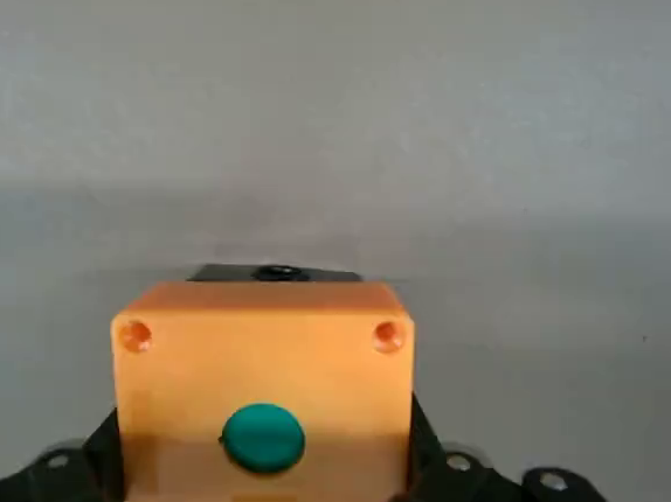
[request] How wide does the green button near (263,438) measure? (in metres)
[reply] Looks like 0.021 metres.
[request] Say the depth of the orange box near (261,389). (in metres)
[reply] It's 0.116 metres away.
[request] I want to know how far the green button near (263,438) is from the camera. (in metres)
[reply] The depth is 0.118 metres.
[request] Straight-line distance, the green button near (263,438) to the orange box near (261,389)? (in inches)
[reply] Roughly 0.5 inches in a straight line.
